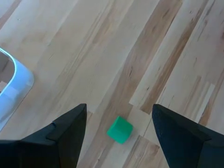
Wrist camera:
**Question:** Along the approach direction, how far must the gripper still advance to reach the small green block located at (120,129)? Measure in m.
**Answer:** 0.116

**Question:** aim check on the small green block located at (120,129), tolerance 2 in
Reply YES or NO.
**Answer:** NO

